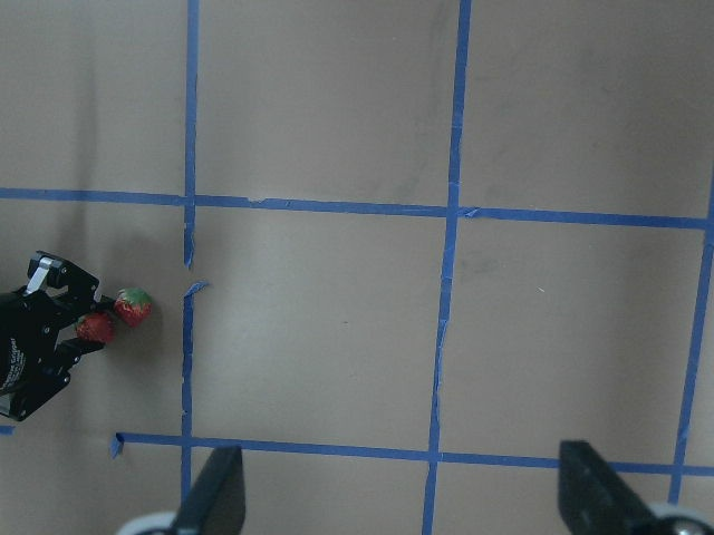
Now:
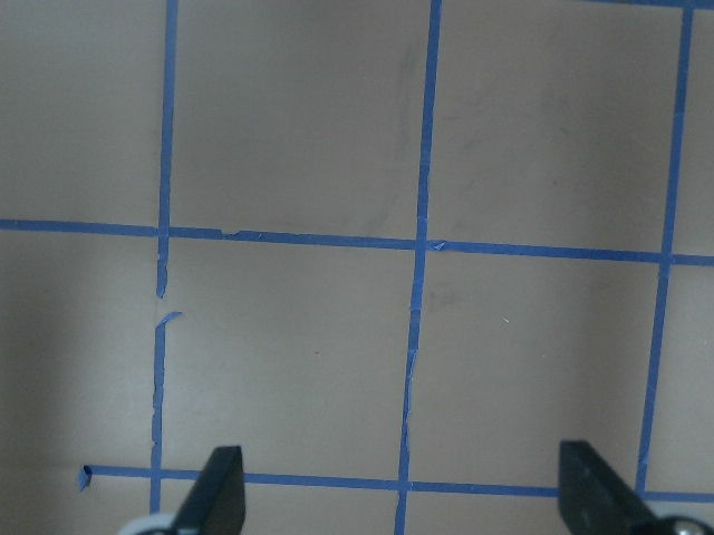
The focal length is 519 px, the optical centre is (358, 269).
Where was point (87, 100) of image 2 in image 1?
[110, 66]
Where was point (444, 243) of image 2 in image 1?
[477, 210]
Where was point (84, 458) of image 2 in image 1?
[115, 426]
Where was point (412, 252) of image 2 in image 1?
[443, 219]
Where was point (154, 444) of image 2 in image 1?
[184, 412]
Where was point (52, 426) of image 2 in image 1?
[85, 394]
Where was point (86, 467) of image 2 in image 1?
[118, 435]
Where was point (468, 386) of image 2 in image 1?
[500, 357]
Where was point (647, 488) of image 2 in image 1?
[686, 462]
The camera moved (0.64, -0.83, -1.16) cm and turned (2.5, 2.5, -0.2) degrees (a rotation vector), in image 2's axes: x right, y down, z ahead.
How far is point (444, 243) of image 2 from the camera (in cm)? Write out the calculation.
Match in image 1: (477, 210)
Lens distortion: small
Corrected for the turn = (477, 210) rotated by (-2.5, -2.5, 0.2) degrees = (453, 234)
Parallax in x = 453 − 444 = 9 px, too small to triangulate
Depth ≈ 49.1 cm
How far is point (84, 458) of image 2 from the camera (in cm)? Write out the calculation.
Match in image 1: (115, 426)
Lens distortion: small
Corrected for the turn = (115, 426) rotated by (-2.5, -2.5, 0.2) degrees = (82, 454)
Parallax in y = 454 − 458 = -4 px, too small to triangulate
Depth ≈ 50.6 cm
